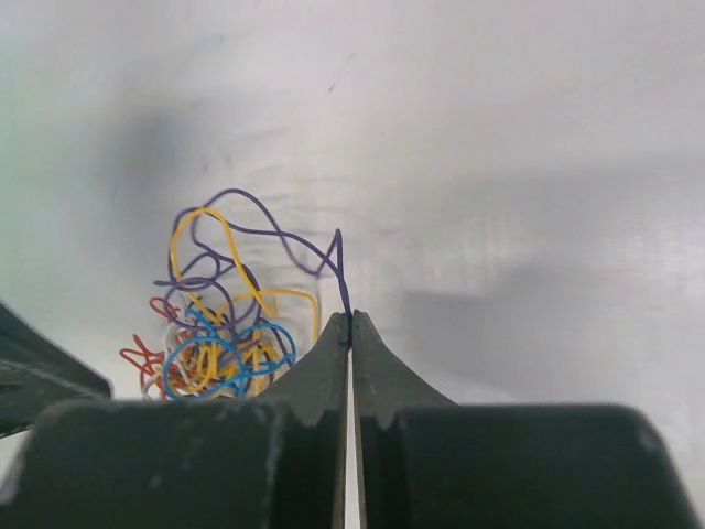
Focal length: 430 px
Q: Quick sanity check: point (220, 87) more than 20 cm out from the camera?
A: Yes.
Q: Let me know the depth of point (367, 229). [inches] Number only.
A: 8
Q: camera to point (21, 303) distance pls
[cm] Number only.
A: 32
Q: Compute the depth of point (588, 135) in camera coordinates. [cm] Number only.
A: 16
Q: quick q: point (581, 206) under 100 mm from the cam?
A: No.
